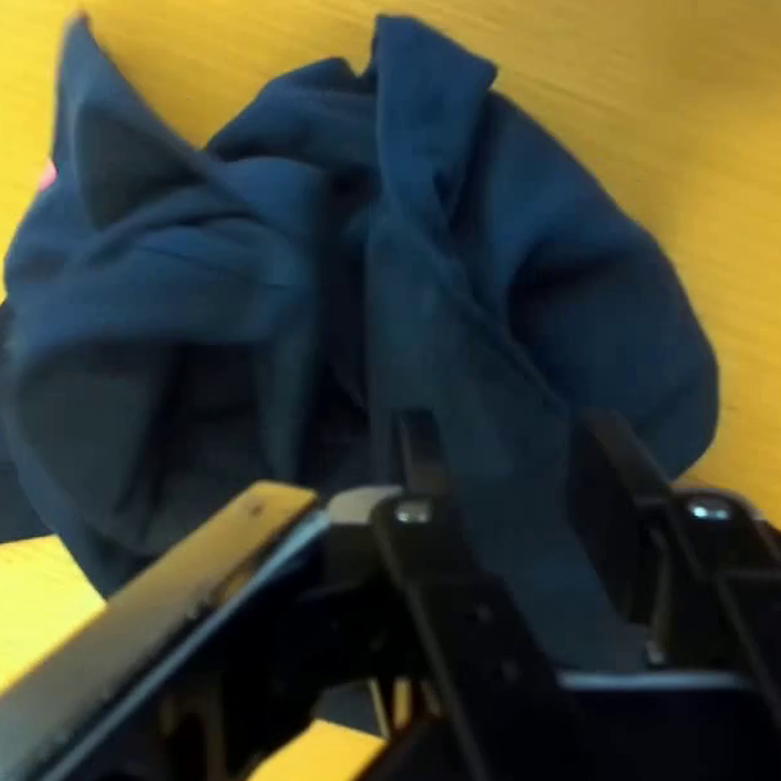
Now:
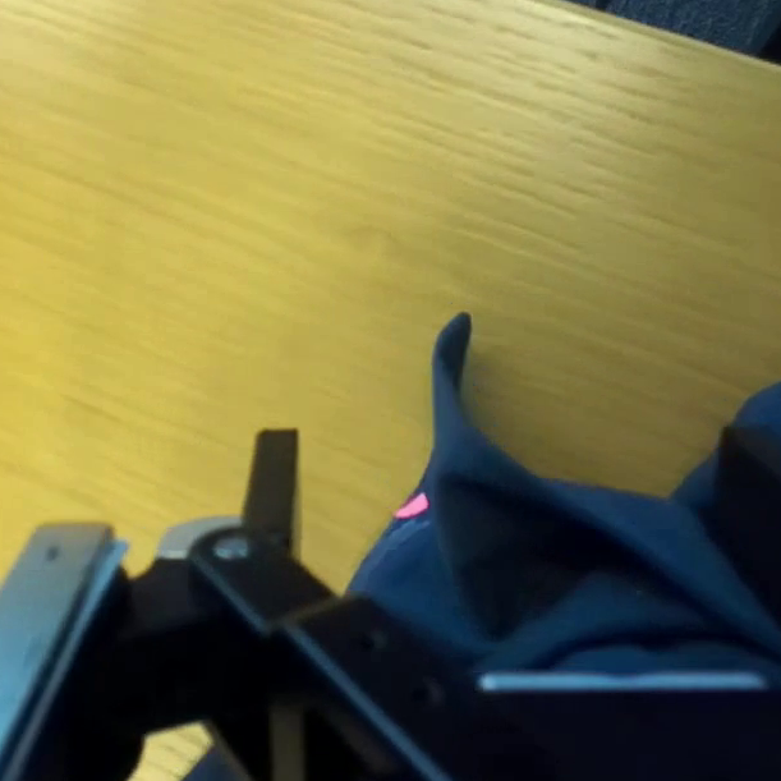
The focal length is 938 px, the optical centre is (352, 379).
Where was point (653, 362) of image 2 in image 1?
[240, 73]
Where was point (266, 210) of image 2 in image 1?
out of view
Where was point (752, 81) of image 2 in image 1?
out of view
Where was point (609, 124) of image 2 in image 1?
out of view
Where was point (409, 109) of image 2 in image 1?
out of view
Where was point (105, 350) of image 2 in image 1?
out of view
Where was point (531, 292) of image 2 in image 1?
[146, 19]
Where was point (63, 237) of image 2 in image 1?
out of view
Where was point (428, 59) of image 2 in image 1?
out of view
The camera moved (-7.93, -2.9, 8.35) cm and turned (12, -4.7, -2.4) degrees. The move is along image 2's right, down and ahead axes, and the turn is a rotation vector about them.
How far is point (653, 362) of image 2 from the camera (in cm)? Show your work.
Match in image 1: (240, 73)
Lens distortion: small
Without the rotation = (240, 73) rotated by (-12, 4.7, 2.4) degrees = (329, 278)
Shift in x = 329 - 653 = -324 px
Pixels from centre = 329 - 352 = -23 px
Depth = (focal length * move right - pixels from centre * move ahead) / shift = (938 * (-7.93) - (-23) * 8.35) / (-324) = (-7438.34 - (-192.05)) / (-324) = -7246.29 / (-324) = 22.4 cm
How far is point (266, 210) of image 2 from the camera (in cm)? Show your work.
Match in image 1: out of view, so can't triangulate
Depth by eye ~ 24.3 cm
